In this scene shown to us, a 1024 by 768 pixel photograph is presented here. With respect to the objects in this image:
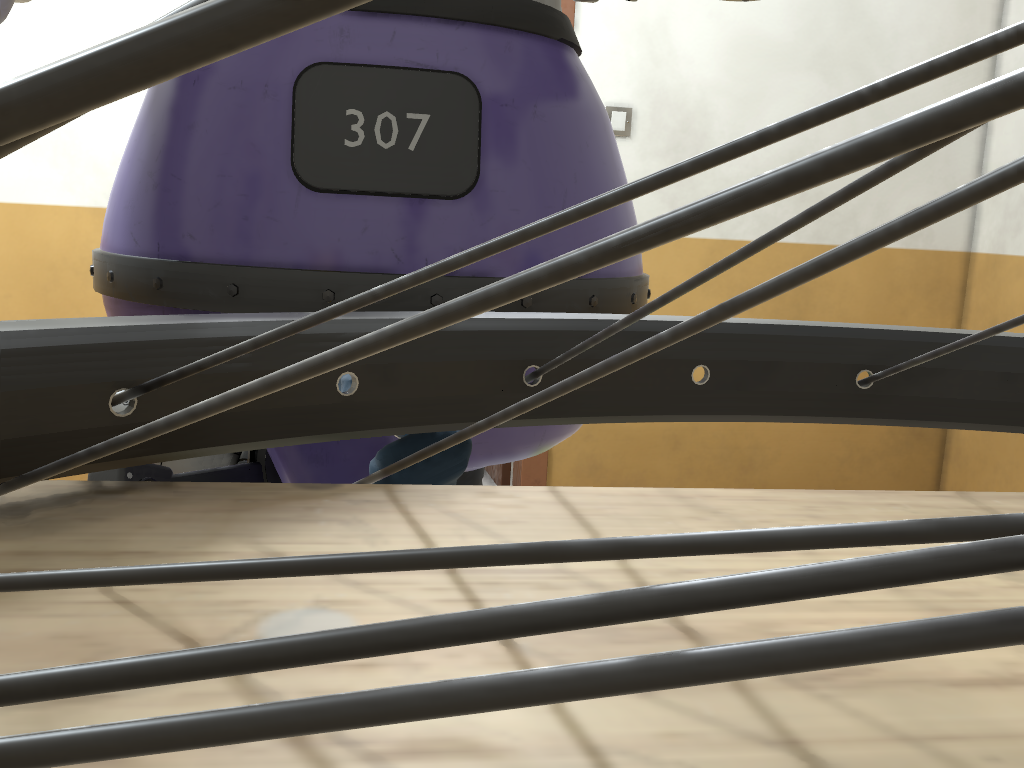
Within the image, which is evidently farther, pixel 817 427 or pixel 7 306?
pixel 817 427

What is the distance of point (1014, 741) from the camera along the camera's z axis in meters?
0.122

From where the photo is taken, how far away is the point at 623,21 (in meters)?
2.918

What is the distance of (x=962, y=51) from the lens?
9.4cm

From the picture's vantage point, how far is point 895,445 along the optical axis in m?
3.291

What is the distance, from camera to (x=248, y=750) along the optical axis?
0.111 meters

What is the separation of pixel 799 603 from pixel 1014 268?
10.568 ft

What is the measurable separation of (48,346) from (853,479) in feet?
11.051

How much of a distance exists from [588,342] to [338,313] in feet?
0.253

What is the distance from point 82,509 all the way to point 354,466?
18.2cm

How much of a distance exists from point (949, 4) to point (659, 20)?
944 millimetres

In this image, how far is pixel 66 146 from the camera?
9.078 ft

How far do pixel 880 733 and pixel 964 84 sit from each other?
344.2cm

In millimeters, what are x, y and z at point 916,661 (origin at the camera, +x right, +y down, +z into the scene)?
(60, 41, 143)

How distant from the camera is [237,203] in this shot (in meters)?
0.599

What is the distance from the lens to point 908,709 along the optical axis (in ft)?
0.422

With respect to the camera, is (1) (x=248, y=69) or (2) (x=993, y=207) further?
(2) (x=993, y=207)

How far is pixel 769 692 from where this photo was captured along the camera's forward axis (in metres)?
0.131

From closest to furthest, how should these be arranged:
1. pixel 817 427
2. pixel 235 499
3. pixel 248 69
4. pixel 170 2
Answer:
pixel 235 499, pixel 248 69, pixel 170 2, pixel 817 427

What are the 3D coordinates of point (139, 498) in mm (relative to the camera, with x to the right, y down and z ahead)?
(-77, 24, 201)

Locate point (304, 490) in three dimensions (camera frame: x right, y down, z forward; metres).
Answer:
(-0.046, 0.023, 0.212)

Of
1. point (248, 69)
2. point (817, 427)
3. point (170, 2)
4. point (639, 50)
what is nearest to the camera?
point (248, 69)

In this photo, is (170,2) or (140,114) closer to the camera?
(140,114)
